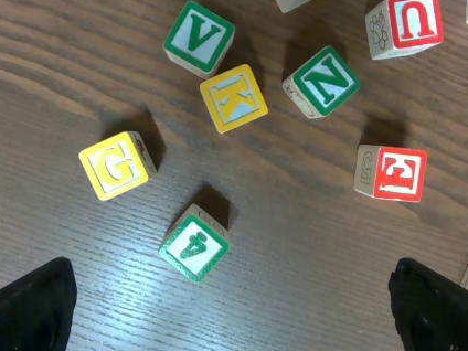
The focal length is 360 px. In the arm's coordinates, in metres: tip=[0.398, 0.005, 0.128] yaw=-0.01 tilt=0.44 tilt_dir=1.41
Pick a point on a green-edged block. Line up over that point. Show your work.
Green-edged block: at (194, 250)
Where the gripper would land: (213, 201)
Error right in the image ≈ -0.011 m
Error up in the image ≈ -0.023 m
Image right, in the arm's axes = (cos(yaw), sin(yaw)) = (cos(-0.01), sin(-0.01)) = (1.000, -0.010)
Image up, in the arm's axes = (-sin(yaw), cos(yaw)) = (0.010, 1.000)
Move = error right · image right + error up · image up = -0.011 · (1.000, -0.010) + (-0.023) · (0.010, 1.000) = (-0.011, -0.023) m
Goal = tip + move = (0.398, 0.005) + (-0.011, -0.023) = (0.387, -0.018) m
Distance to move = √((-0.011)² + (-0.023)²) = 0.025 m
Lined up before moving (within 0.02 m)? 0.025 ≥ 0.02, so no
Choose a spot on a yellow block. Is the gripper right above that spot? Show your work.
Yellow block: at (231, 92)
Where the gripper would land: (213, 201)
Error right in the image ≈ 0.008 m
Error up in the image ≈ 0.065 m
Image right, in the arm's axes = (cos(yaw), sin(yaw)) = (cos(-0.01), sin(-0.01)) = (1.000, -0.010)
Image up, in the arm's axes = (-sin(yaw), cos(yaw)) = (0.010, 1.000)
Move = error right · image right + error up · image up = 0.008 · (1.000, -0.010) + 0.065 · (0.010, 1.000) = (0.009, 0.065) m
Goal = tip + move = (0.398, 0.005) + (0.009, 0.065) = (0.407, 0.070) m
Distance to move = √(0.009² + 0.065²) = 0.066 m
Lined up (within 0.02 m)? 0.066 ≥ 0.02, so no
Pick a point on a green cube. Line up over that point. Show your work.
Green cube: at (201, 35)
Where the gripper would land: (213, 201)
Error right in the image ≈ -0.008 m
Error up in the image ≈ 0.095 m
Image right, in the arm's axes = (cos(yaw), sin(yaw)) = (cos(-0.01), sin(-0.01)) = (1.000, -0.010)
Image up, in the arm's axes = (-sin(yaw), cos(yaw)) = (0.010, 1.000)
Move = error right · image right + error up · image up = -0.008 · (1.000, -0.010) + 0.095 · (0.010, 1.000) = (-0.007, 0.095) m
Goal = tip + move = (0.398, 0.005) + (-0.007, 0.095) = (0.391, 0.100) m
Distance to move = √((-0.007)² + 0.095²) = 0.095 m
Lined up before moving (within 0.02 m)? 0.095 ≥ 0.02, so no
